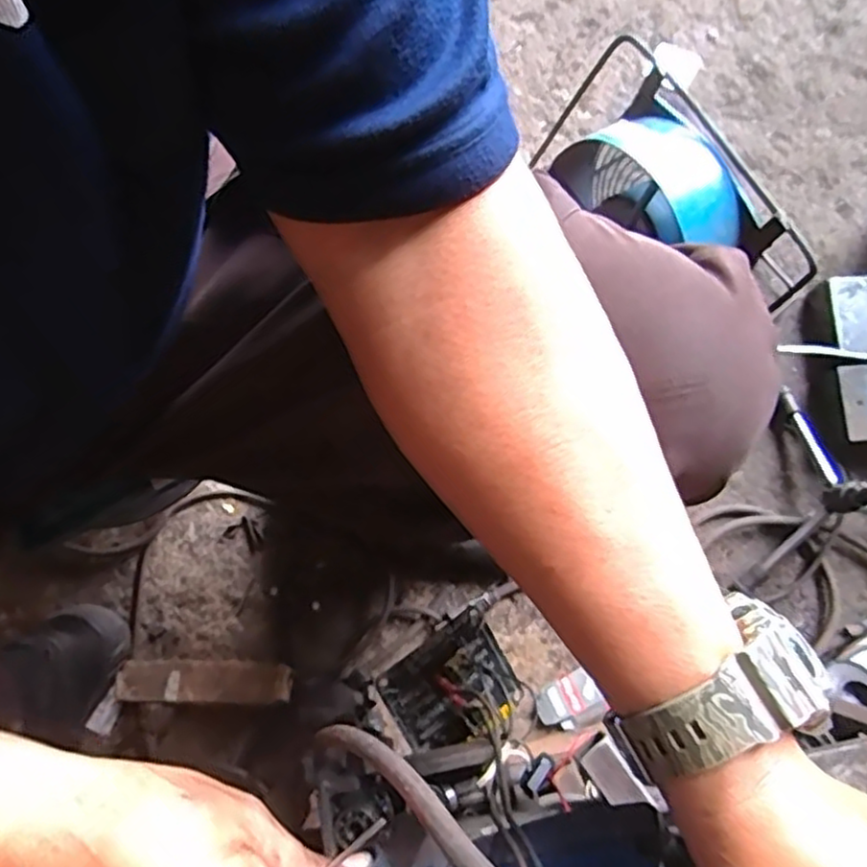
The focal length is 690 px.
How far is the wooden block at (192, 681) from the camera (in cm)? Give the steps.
Edge pixels: (115, 683), (292, 681)
True size: about 17.1 cm
Apparent size = sqrt((292 - 115)^2 + (683 - 681)^2) = 177 px
Distance = focal length * true size / apparent size = 690 * 17.1 / 177 = 66.7 cm
